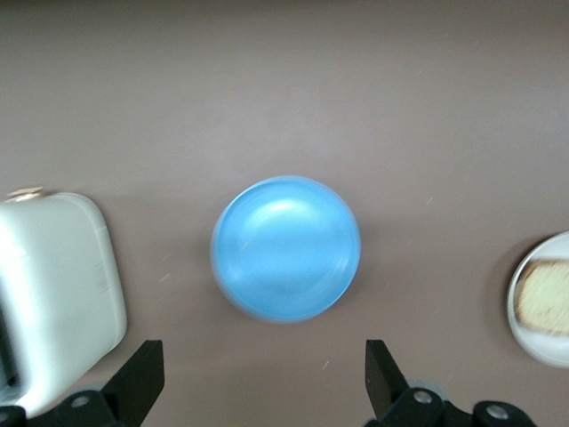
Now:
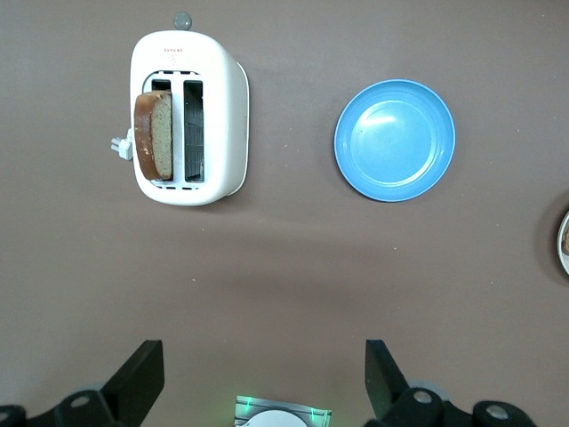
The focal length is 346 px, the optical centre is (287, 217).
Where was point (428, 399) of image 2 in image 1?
on the gripper
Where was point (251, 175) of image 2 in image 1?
[134, 317]
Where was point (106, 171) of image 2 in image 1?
out of view
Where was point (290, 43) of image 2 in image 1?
[142, 159]
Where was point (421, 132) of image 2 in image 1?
[319, 228]
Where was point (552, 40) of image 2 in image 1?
[437, 98]
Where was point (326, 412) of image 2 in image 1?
out of view
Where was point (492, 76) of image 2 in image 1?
[384, 149]
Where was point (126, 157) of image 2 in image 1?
out of view
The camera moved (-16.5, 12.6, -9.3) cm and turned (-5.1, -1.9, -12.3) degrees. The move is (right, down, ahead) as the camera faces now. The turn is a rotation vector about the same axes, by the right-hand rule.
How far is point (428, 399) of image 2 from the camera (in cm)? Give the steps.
Match in image 1: it moves with the camera, so can't triangulate
Depth: about 10.1 cm
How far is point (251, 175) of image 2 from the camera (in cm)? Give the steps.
Match in image 1: (134, 317)
Lens distortion: small
Without the rotation = (134, 317) rotated by (5.1, 1.9, 12.3) degrees = (136, 251)
Shift in x = 136 - 251 = -115 px
Pixels from centre = 136 - 287 = -151 px
Depth = (focal length * move right - pixels from centre * move ahead) / shift = (346 * (-16.5) - (-151) * (-9.3)) / (-115) = (-5709 - 1404.3) / (-115) = -7113.3 / (-115) = 61.9 cm
